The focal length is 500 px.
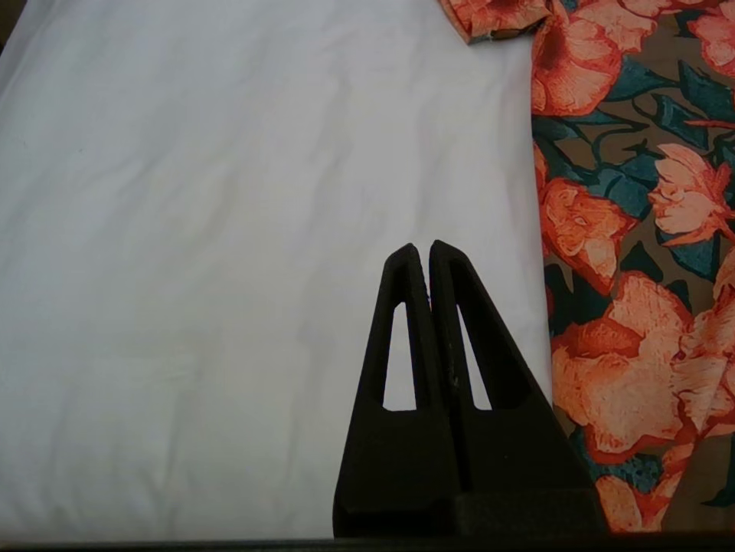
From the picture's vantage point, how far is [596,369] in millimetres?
253

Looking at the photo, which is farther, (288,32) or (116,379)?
(288,32)

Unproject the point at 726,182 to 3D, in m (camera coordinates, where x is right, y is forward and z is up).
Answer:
(0.222, 0.300, 0.058)

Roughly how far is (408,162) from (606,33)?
200 millimetres

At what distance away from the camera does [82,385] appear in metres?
0.287

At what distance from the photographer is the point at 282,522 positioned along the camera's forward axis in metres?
0.251

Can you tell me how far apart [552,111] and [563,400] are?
0.197 metres

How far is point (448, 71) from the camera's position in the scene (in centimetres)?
36.6

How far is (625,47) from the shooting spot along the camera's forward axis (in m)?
0.367

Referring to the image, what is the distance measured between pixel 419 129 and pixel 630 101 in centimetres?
14.7

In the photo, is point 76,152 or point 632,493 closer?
point 632,493

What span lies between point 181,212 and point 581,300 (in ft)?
0.819

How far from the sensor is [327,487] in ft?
0.831

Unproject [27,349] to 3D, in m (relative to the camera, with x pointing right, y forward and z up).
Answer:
(-0.200, 0.298, -0.043)

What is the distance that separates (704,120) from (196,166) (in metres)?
0.342

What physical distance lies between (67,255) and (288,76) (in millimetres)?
196

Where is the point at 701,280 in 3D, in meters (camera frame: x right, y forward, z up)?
(0.187, 0.270, -0.002)

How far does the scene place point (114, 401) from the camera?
281 millimetres

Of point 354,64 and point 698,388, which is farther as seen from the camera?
point 354,64

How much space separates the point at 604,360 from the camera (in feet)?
0.834

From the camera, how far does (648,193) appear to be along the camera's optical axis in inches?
11.74
